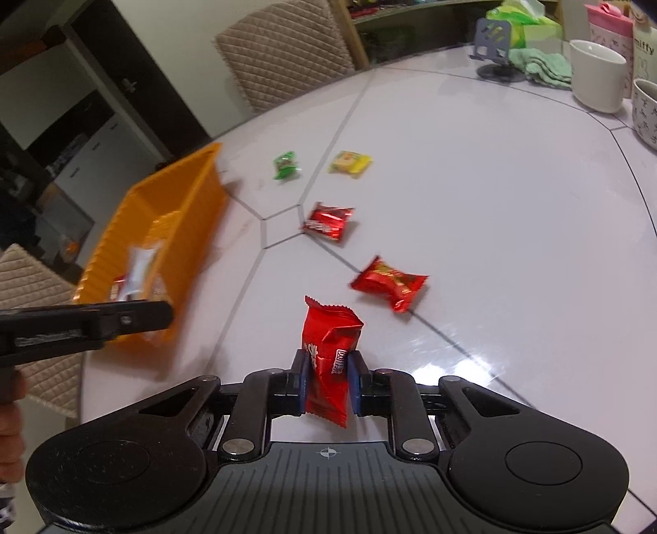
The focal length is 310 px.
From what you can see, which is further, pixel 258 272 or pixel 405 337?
pixel 258 272

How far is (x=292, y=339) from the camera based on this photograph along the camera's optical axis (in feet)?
0.777

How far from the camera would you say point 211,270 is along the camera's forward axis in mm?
322

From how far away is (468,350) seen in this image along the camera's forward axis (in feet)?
0.596

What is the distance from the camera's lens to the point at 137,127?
7.632 ft

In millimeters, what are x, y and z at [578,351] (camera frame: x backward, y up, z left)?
(-147, -44, -162)

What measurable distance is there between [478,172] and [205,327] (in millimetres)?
303

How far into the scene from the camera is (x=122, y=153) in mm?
2155

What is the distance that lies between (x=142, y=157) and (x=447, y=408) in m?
3.259

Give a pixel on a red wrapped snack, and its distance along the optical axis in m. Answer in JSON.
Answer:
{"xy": [329, 345], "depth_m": 0.139}

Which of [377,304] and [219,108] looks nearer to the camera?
[377,304]

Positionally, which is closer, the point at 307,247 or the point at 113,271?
the point at 307,247

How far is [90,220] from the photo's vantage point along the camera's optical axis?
1.734 metres

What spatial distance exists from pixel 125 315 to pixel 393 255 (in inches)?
7.80

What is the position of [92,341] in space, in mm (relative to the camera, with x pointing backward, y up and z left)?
(-111, -27, 112)

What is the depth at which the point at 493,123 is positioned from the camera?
28.5 centimetres

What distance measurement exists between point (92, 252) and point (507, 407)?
95.15 inches

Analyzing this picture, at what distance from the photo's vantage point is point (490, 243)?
214mm
